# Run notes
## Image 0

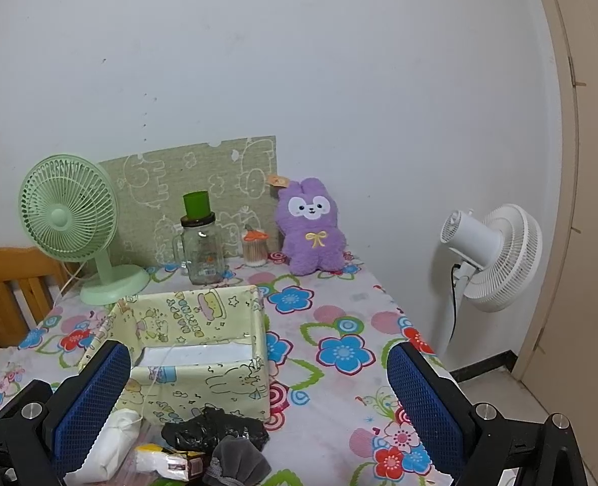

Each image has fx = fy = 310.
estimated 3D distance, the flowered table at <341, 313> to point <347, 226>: 334 millimeters
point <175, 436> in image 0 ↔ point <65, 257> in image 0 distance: 448 millimeters
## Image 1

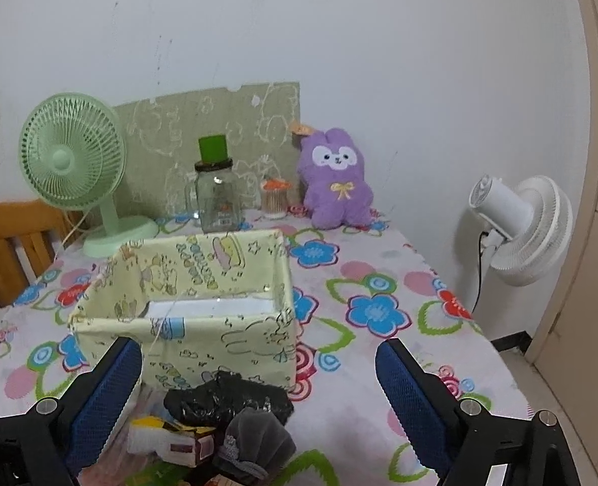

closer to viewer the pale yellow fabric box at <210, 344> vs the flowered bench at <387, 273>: The pale yellow fabric box
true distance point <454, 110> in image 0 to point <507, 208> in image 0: 302 millimeters
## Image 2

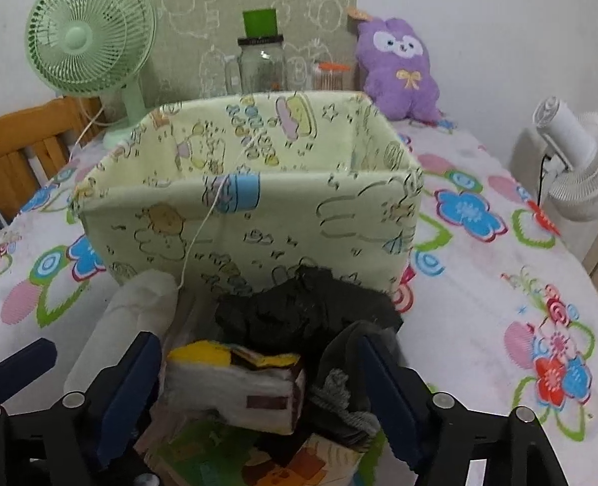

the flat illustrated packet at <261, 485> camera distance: 88 millimeters
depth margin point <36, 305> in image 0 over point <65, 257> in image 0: 179 millimeters
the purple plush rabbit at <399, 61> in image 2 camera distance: 431 millimeters
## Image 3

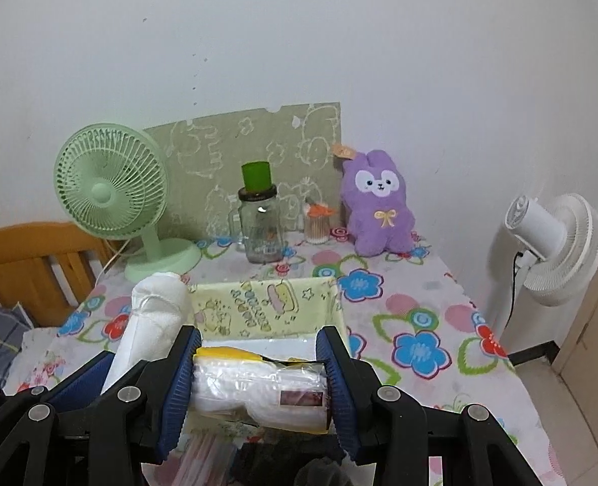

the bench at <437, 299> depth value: 455 millimeters
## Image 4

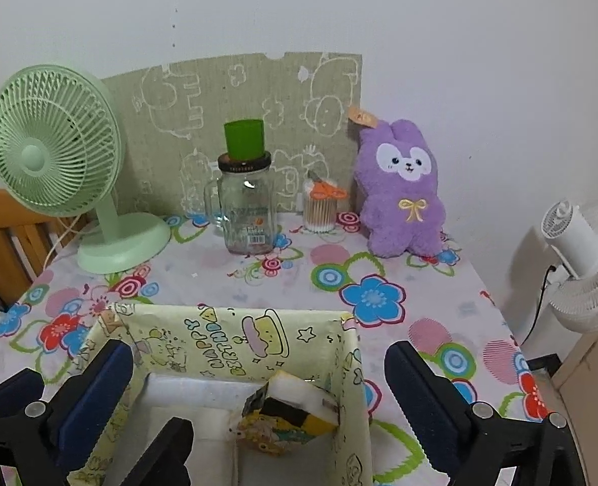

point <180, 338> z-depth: 223 millimeters
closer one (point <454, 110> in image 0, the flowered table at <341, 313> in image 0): The flowered table at <341, 313> in image 0
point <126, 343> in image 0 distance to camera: 350 millimeters
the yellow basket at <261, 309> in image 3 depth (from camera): 369 millimeters
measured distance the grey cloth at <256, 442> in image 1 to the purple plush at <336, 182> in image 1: 480 millimeters
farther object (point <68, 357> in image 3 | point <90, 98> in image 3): Point <90, 98> in image 3
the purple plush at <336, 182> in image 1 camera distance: 577 millimeters
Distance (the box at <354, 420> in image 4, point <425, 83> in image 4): 512 millimeters
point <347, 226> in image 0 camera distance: 792 millimeters
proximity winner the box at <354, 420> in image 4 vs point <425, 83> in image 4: The box at <354, 420> in image 4
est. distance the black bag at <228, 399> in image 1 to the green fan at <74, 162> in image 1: 435 millimeters
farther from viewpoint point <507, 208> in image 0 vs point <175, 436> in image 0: Point <507, 208> in image 0
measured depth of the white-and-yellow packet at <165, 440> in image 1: 148 millimeters
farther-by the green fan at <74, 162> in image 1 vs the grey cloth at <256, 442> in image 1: 215 millimeters
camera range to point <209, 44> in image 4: 409 millimeters
